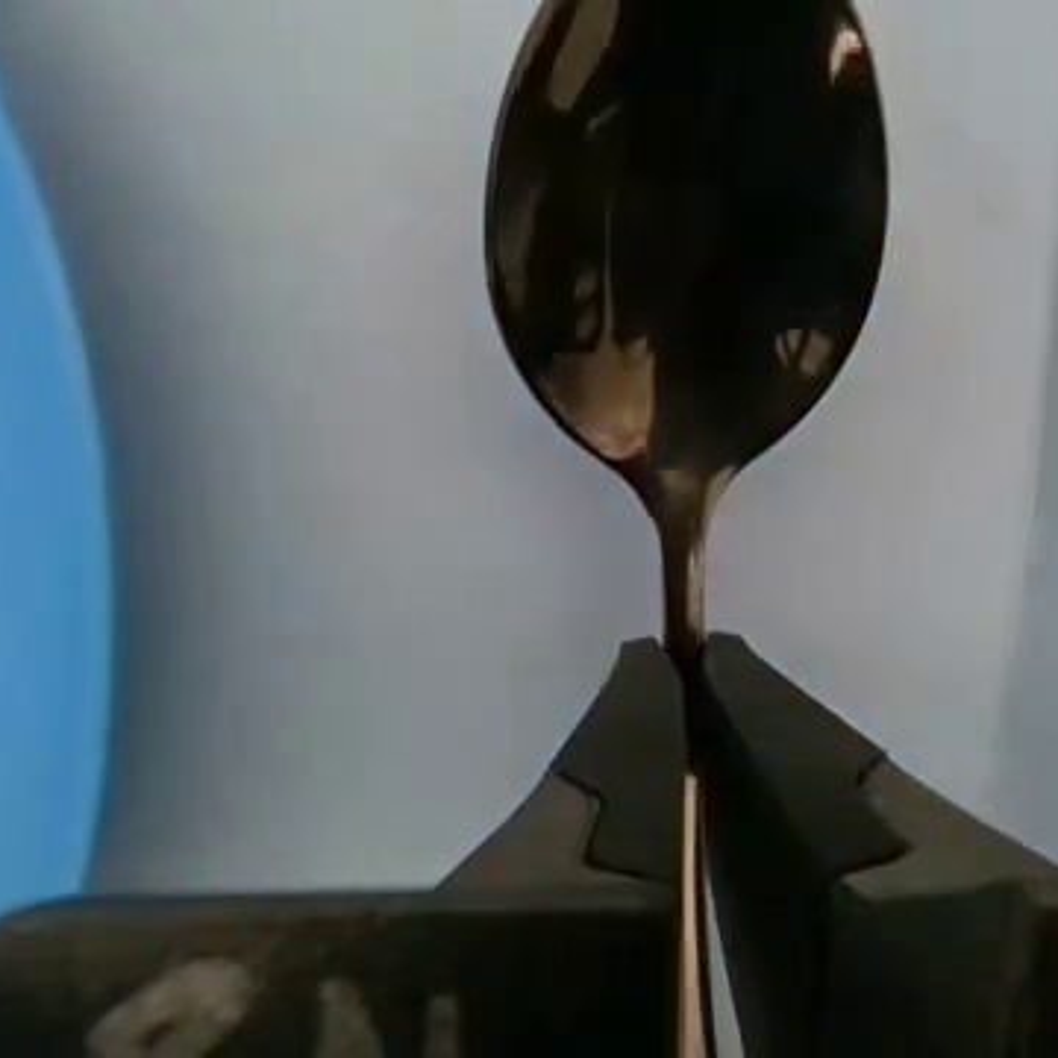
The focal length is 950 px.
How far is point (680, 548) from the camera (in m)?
0.102
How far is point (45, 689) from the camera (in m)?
0.107
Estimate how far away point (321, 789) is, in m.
0.120
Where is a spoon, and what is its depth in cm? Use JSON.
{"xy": [689, 171], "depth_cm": 9.4}
